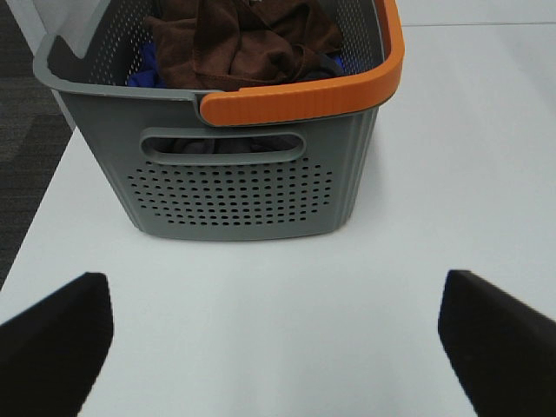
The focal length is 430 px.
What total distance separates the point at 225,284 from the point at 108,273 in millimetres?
113

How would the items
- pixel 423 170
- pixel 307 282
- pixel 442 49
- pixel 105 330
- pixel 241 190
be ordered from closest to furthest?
pixel 105 330
pixel 241 190
pixel 307 282
pixel 423 170
pixel 442 49

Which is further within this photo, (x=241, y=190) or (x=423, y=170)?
(x=423, y=170)

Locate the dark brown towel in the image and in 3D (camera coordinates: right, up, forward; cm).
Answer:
[248,39], at (-3.0, 15.8, 45.4)

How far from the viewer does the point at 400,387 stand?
0.338 metres

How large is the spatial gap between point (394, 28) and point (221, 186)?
0.180 meters

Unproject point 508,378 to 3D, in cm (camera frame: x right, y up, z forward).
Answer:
(4.9, -4.0, 9.2)

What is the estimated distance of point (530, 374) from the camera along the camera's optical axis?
84 mm

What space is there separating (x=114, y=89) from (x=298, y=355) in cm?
24.9

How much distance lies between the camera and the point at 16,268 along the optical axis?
16.31 inches

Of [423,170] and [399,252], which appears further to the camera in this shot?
[423,170]

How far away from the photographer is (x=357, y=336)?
1.196ft

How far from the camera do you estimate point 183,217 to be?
395 mm

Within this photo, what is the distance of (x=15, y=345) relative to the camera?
0.262 ft

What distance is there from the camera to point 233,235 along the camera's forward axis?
1.363ft

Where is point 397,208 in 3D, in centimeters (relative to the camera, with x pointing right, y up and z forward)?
(12.8, -2.0, 45.3)

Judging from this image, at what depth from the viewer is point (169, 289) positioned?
396 mm

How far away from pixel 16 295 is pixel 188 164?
0.216 meters
